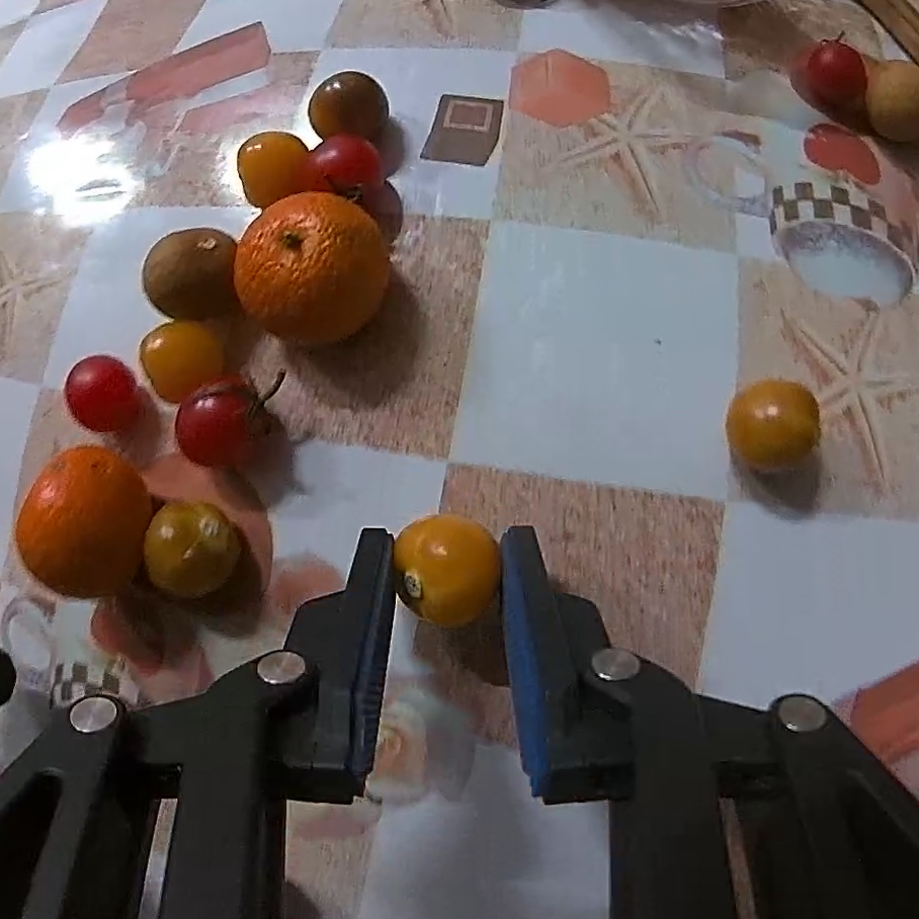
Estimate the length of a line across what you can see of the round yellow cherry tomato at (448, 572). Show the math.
Actual size: about 2.2 cm
Edges: (440, 514), (456, 629)
Apparent size = sqrt((456 - 440)^2 + (629 - 514)^2) = 116 px
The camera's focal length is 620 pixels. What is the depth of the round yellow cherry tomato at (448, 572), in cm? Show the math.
Distance = focal length * actual size / apparent size = 620 * 2.2 / 116 = 11.8 cm
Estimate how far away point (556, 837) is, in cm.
11.6
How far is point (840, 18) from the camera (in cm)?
16.3
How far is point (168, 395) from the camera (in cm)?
14.5
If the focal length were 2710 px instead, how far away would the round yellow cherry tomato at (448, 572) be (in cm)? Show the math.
Distance = focal length * actual size / apparent size = 2710 * 2.2 / 116 = 51.4 cm
